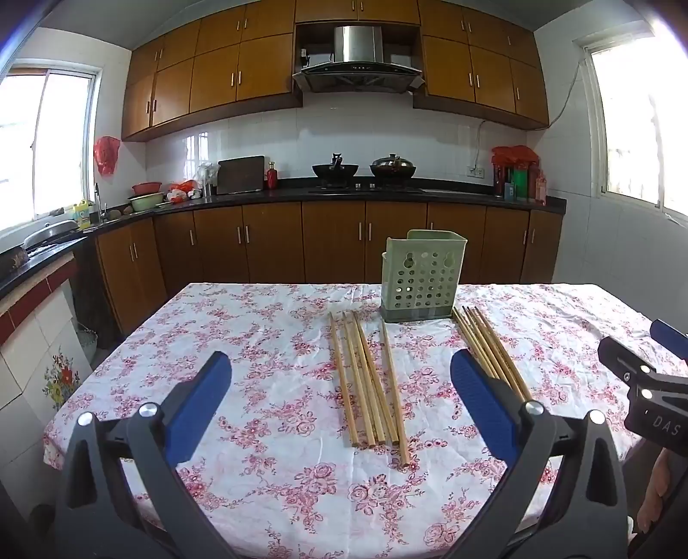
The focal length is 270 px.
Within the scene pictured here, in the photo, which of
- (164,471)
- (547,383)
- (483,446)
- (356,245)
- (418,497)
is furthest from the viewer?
(356,245)

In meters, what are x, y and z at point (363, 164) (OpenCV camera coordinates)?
(0.162, -0.920, 1.943)

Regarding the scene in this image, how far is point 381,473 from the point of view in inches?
7.40

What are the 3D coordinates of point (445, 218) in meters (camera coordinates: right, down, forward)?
(0.638, -0.389, 1.528)

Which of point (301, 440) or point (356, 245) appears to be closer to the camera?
point (301, 440)

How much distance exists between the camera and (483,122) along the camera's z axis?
1750 millimetres

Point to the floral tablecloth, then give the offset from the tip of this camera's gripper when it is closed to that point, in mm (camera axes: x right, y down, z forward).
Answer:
(258, 474), offset (-75, 139, 51)

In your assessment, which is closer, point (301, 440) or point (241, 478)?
point (241, 478)

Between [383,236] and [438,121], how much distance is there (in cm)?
118.7

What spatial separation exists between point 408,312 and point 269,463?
322 millimetres

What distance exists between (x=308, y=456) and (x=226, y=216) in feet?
5.316

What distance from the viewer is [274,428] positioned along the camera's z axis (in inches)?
9.23

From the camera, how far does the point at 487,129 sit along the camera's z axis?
1.768 metres

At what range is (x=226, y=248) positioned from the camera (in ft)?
5.324

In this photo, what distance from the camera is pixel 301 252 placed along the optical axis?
1.629m

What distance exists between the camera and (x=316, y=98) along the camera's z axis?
5.747 feet

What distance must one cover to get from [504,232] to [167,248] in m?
2.386

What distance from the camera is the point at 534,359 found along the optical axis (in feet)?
1.026
